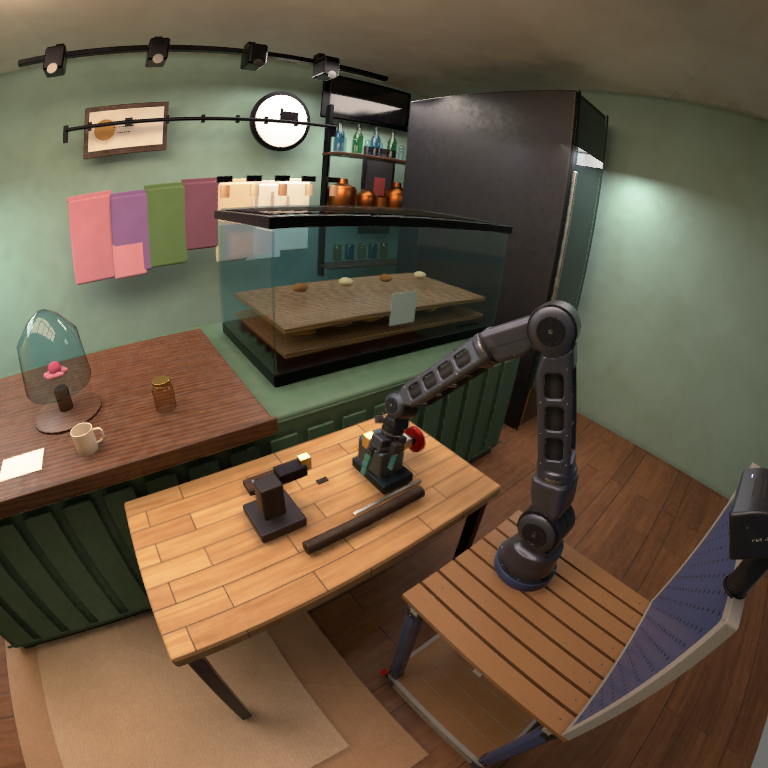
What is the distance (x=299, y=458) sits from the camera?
1148 mm

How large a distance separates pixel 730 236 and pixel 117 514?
419.1cm

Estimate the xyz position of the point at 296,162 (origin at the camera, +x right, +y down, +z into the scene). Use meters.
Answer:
(-0.878, -2.223, 3.374)

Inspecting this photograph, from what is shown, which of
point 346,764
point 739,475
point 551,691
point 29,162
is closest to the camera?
point 551,691

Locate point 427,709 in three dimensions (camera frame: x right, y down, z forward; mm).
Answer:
(171, 1282, 1137)

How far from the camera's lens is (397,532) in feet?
3.83

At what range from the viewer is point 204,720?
1048 millimetres

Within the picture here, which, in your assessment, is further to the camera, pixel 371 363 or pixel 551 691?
pixel 371 363

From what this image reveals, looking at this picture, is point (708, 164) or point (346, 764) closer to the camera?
point (346, 764)

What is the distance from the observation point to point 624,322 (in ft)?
9.92

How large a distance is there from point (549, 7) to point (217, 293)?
362.5 centimetres

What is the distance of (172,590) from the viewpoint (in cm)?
86.2

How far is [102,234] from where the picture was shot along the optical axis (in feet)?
7.34

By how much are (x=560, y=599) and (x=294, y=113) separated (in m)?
3.93

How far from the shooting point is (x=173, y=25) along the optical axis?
1.60m

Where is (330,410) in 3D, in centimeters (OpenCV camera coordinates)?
(-23.4, 11.6, 167.3)

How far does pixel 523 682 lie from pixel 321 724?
97.9cm

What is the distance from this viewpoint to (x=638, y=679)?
1.548ft

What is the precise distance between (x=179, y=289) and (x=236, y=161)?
1323mm

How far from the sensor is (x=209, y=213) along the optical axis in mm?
2732

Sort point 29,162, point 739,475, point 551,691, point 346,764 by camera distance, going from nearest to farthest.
point 551,691 < point 346,764 < point 29,162 < point 739,475

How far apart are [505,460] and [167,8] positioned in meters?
4.12

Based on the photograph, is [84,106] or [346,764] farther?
[84,106]
